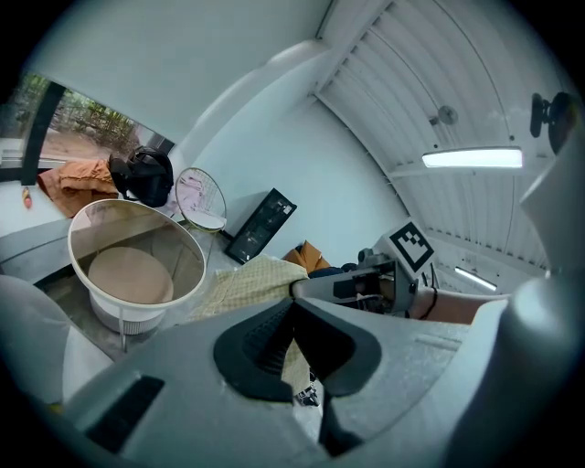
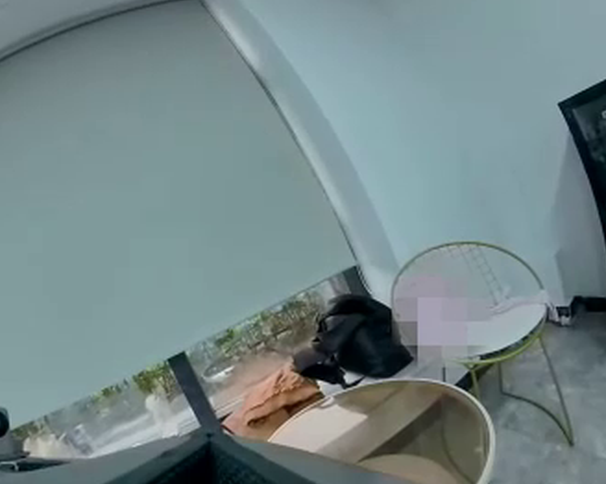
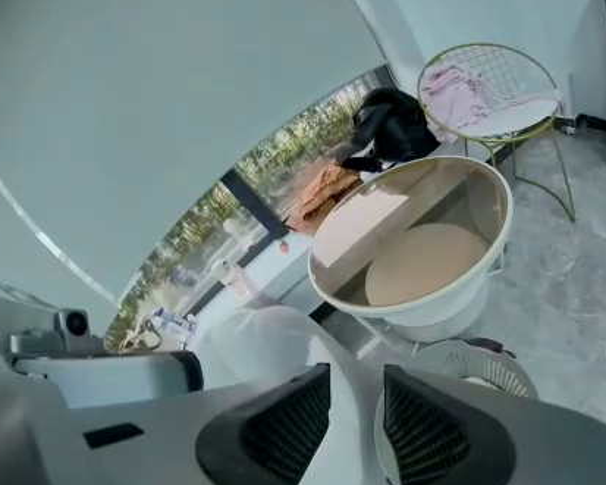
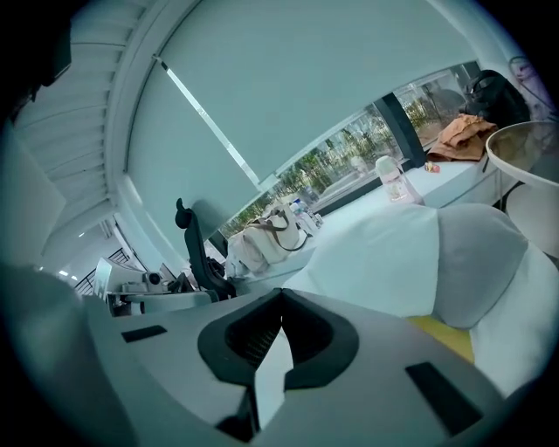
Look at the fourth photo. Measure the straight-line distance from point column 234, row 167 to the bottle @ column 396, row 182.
0.84 m.
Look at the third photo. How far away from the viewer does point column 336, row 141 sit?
1.21 m.
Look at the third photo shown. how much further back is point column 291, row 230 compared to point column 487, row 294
0.51 m.
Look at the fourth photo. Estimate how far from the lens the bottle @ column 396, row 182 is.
0.40 m.
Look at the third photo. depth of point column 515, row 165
0.87 m.
